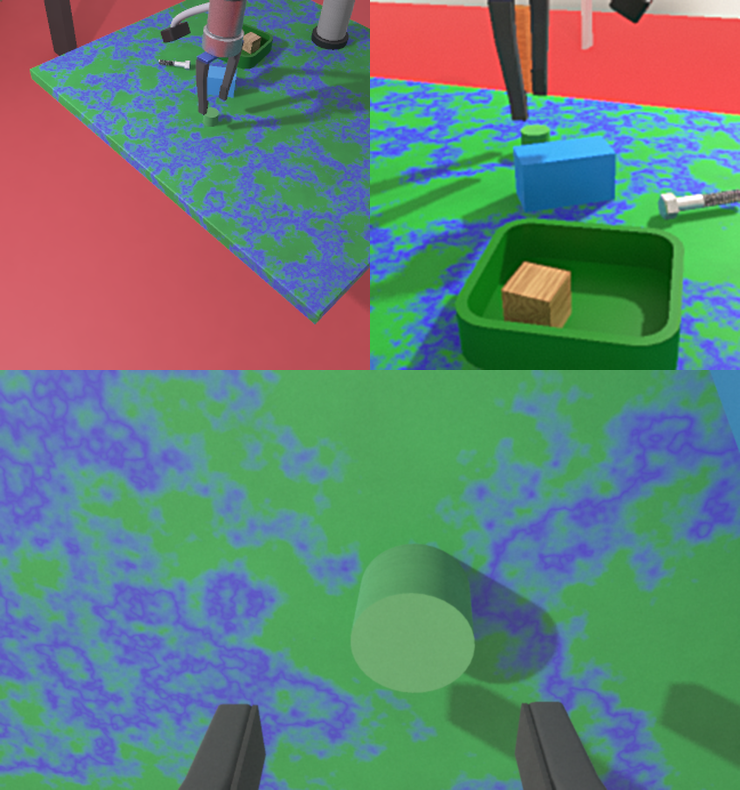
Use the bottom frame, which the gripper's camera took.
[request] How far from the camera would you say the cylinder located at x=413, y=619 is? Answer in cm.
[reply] It's roughly 15.3 cm from the lens.
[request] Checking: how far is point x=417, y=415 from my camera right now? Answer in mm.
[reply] About 152 mm.
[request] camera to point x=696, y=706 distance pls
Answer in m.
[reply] 0.191 m or so.
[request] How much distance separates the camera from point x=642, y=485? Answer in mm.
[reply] Around 156 mm.
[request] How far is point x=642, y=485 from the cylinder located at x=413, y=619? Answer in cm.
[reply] I get 6.7 cm.
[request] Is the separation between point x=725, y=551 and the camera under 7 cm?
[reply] no
